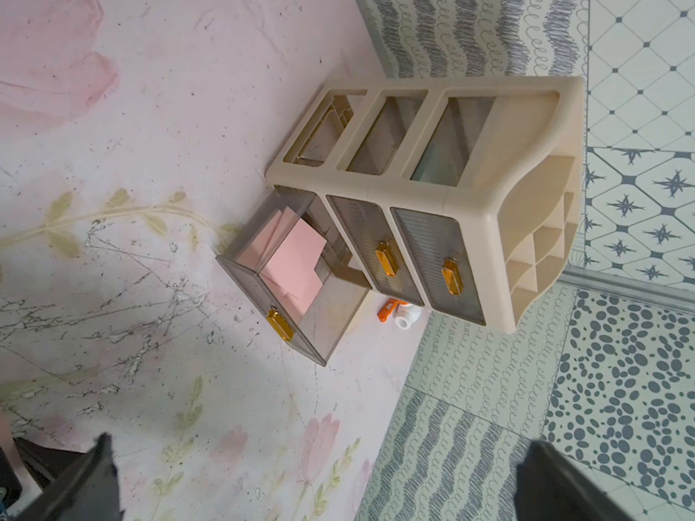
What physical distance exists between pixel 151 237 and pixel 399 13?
44.8 cm

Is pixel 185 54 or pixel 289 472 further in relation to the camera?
pixel 289 472

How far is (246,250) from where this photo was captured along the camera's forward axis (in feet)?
1.527

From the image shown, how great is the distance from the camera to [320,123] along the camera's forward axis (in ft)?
1.633

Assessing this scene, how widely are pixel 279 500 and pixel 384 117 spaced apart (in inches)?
20.50

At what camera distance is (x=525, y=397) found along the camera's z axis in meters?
0.932

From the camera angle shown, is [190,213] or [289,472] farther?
[289,472]

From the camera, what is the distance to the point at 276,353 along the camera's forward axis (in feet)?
1.849

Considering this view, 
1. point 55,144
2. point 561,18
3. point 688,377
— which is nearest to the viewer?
point 55,144

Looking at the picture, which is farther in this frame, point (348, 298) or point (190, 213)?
point (348, 298)

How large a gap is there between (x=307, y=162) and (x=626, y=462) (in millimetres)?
771

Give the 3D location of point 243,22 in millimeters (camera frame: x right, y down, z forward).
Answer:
(-105, -224, 410)

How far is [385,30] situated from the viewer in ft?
2.046

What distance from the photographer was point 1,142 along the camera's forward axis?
0.270m

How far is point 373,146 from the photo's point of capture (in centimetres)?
45.7

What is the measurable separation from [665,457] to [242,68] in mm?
907

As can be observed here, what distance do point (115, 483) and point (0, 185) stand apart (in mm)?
274

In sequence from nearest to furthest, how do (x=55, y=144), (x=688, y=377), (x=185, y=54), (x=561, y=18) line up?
(x=55, y=144), (x=185, y=54), (x=561, y=18), (x=688, y=377)

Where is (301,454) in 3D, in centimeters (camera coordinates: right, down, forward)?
(-7.2, 27.1, 66.7)

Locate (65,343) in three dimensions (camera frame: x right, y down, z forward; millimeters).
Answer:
(-226, 62, 336)

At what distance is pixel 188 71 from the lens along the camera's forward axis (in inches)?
14.64

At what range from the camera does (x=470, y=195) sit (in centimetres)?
34.9

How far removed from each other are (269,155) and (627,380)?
2.646 ft
